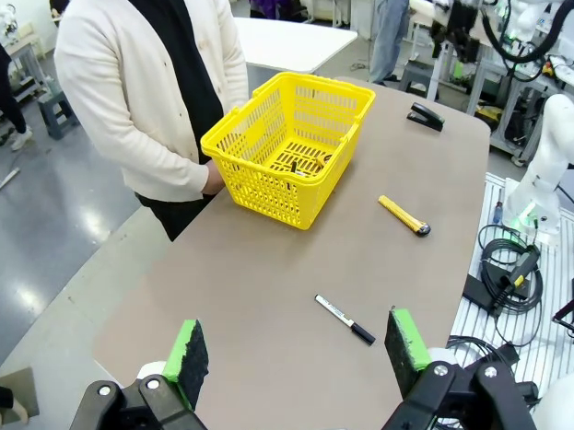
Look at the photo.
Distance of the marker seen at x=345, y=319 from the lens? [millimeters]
It's roughly 578 mm from the lens.
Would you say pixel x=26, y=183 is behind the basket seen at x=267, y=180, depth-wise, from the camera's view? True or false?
True
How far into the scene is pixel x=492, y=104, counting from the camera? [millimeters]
About 2397 mm from the camera.
